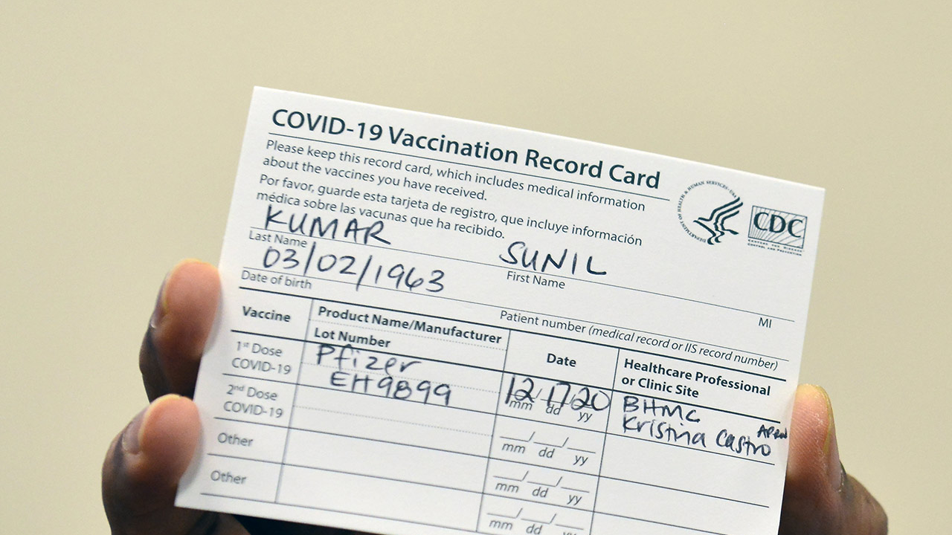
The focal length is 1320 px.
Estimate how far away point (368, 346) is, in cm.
22.6
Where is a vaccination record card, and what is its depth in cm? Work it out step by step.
Pixel: (507, 342)
Opposite edges: (223, 287), (791, 398)
Size in pixels = √((791 - 223)² + (398 - 287)²) = 579 px
True size ≈ 10.0 cm
Depth = focal length · true size / size in pixels = 1320 · 10.0 / 579 = 22.8 cm
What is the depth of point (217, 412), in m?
0.22
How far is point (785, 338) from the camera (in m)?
0.23
